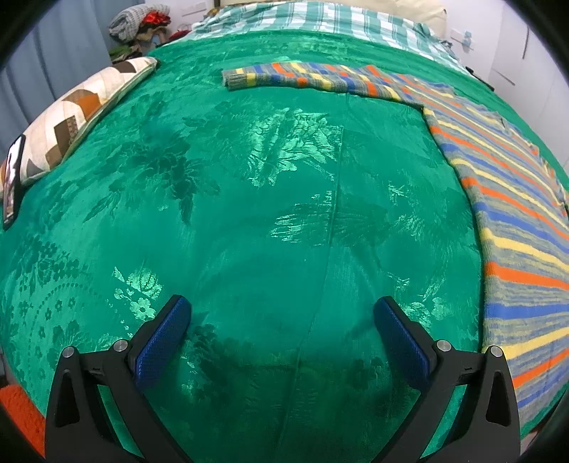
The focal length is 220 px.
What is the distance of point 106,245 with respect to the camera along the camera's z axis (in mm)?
97

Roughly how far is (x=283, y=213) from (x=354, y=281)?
46 mm

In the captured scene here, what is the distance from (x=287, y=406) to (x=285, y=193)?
99mm

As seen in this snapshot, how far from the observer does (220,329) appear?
8.1 cm

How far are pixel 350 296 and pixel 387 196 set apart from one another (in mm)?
62

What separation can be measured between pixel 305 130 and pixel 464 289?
0.142 metres

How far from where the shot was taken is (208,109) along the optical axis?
16.0 cm

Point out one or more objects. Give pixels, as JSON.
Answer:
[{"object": "phone", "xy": [11, 185]}, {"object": "patterned pillow", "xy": [82, 110]}]

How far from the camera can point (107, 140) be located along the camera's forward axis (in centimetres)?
16.0

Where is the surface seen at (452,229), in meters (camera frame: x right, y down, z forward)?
(0.102, -0.003, 0.101)

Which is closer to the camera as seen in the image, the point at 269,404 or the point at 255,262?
the point at 269,404

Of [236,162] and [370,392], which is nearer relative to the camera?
[370,392]

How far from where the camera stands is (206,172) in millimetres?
121

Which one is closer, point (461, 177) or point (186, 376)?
point (186, 376)

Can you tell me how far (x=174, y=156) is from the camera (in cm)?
13.1

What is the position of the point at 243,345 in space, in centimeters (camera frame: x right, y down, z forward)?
(-1.5, 4.4, 7.8)

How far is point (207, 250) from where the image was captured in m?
0.096

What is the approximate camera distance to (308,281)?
0.089m
